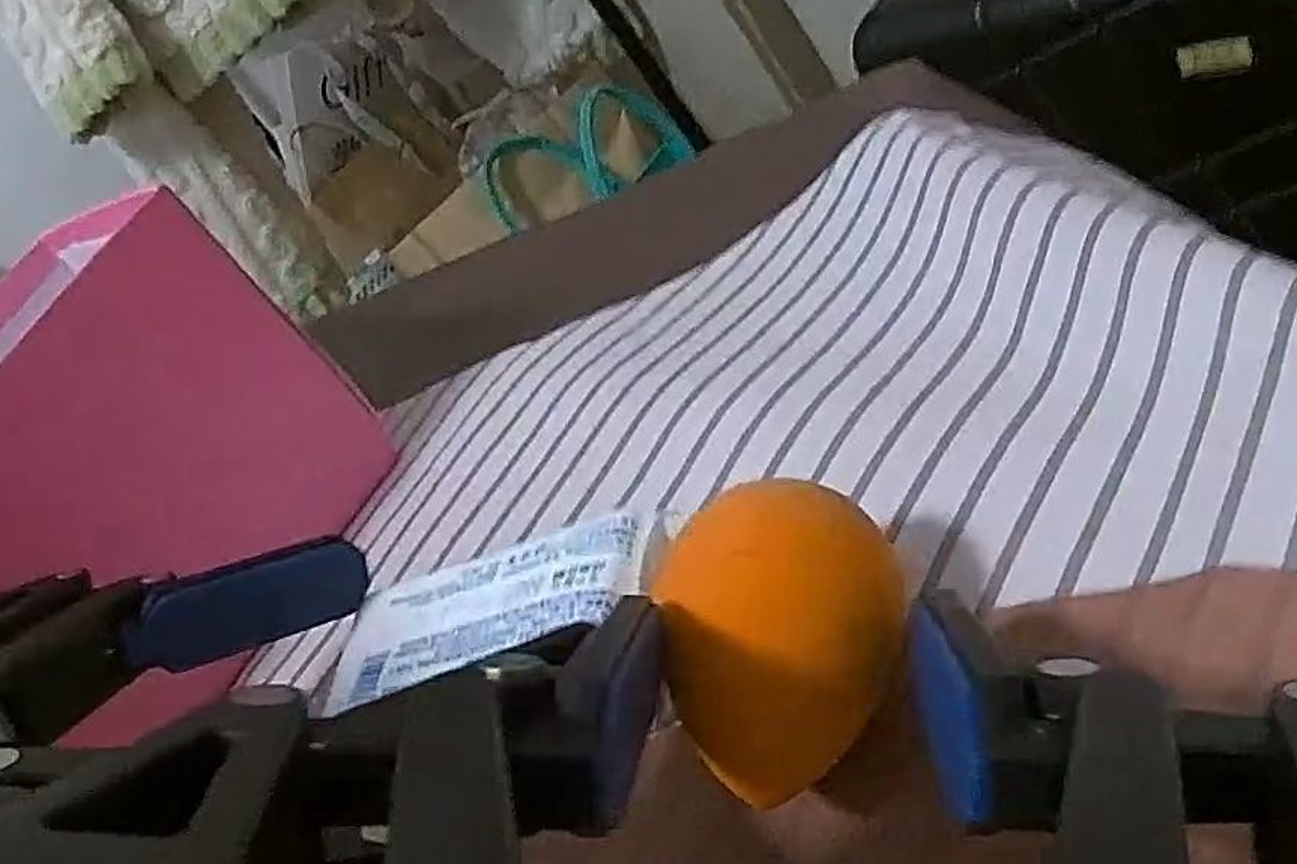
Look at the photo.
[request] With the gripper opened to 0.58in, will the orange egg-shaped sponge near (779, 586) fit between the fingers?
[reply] no
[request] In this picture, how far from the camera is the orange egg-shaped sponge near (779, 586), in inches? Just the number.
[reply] 5.5
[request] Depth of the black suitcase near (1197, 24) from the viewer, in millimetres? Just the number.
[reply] 610
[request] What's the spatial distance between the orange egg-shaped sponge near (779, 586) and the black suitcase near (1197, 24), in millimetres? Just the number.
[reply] 580
